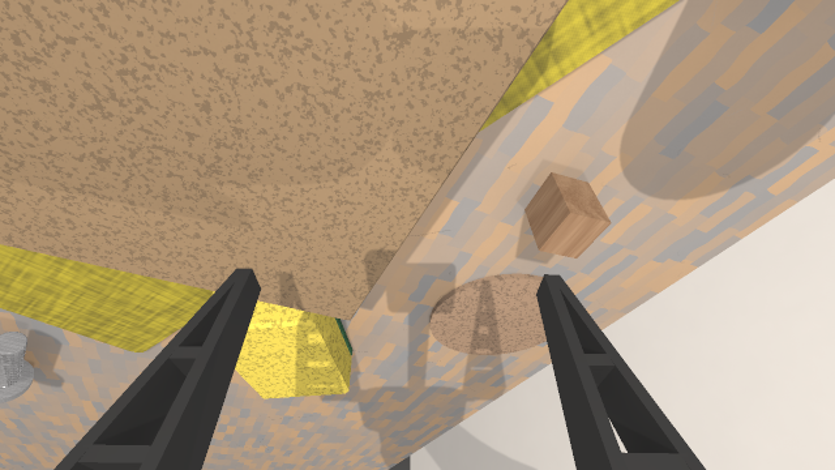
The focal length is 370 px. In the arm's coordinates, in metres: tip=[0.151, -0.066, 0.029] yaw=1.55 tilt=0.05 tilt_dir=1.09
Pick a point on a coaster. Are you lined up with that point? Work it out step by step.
Coaster: pixel (489, 316)
Going straight down, the gripper lands at: (399, 227)
Error right in the image ≈ 0.062 m
Error up in the image ≈ -0.136 m
Image right, in the arm's axes = (cos(yaw), sin(yaw)) = (cos(1.55), sin(1.55)) = (0.021, 1.000)
Image up, in the arm's axes = (-sin(yaw), cos(yaw)) = (-1.000, 0.021)
Move = error right × image right + error up × image up = 0.062 × (0.021, 1.000) + (-0.136) × (-1.000, 0.021) = (0.137, 0.059) m
New position = tip + move = (0.151, -0.066) + (0.137, 0.059) = (0.288, -0.007) m
Distance to move = √(0.137² + 0.059²) = 0.149 m
Lined up (within 0.02 m)? 0.149 ≥ 0.02, so no
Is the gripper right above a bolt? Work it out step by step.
Bolt: pixel (12, 366)
Going straight down, the gripper lands at: (399, 227)
Error right in the image ≈ -0.267 m
Error up in the image ≈ -0.163 m
Image right, in the arm's axes = (cos(yaw), sin(yaw)) = (cos(1.55), sin(1.55)) = (0.021, 1.000)
Image up, in the arm's axes = (-sin(yaw), cos(yaw)) = (-1.000, 0.021)
Move = error right × image right + error up × image up = -0.267 × (0.021, 1.000) + (-0.163) × (-1.000, 0.021) = (0.157, -0.270) m
New position = tip + move = (0.151, -0.066) + (0.157, -0.270) = (0.308, -0.336) m
Distance to move = √(0.157² + (-0.270)²) = 0.312 m
Lined up (within 0.02 m)? 0.312 ≥ 0.02, so no
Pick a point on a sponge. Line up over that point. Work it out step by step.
Sponge: pixel (295, 353)
Going straight down, the gripper lands at: (399, 227)
Error right in the image ≈ -0.064 m
Error up in the image ≈ -0.119 m
Image right, in the arm's axes = (cos(yaw), sin(yaw)) = (cos(1.55), sin(1.55)) = (0.021, 1.000)
Image up, in the arm's axes = (-sin(yaw), cos(yaw)) = (-1.000, 0.021)
Move = error right × image right + error up × image up = -0.064 × (0.021, 1.000) + (-0.119) × (-1.000, 0.021) = (0.118, -0.066) m
New position = tip + move = (0.151, -0.066) + (0.118, -0.066) = (0.269, -0.132) m
Distance to move = √(0.118² + (-0.066)²) = 0.135 m
Lined up already (within 0.02 m)? 0.135 ≥ 0.02, so no
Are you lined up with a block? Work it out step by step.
Block: pixel (565, 216)
Going straight down, the gripper lands at: (399, 227)
Error right in the image ≈ 0.071 m
Error up in the image ≈ -0.018 m (measured parallel to the ground, though from here the point appears above the landing spot)
Image right, in the arm's axes = (cos(yaw), sin(yaw)) = (cos(1.55), sin(1.55)) = (0.021, 1.000)
Image up, in the arm's axes = (-sin(yaw), cos(yaw)) = (-1.000, 0.021)
Move = error right × image right + error up × image up = 0.071 × (0.021, 1.000) + (-0.018) × (-1.000, 0.021) = (0.019, 0.071) m
New position = tip + move = (0.151, -0.066) + (0.019, 0.071) = (0.170, 0.005) m
Distance to move = √(0.019² + 0.071²) = 0.073 m
Lined up (within 0.02 m)? 0.073 ≥ 0.02, so no
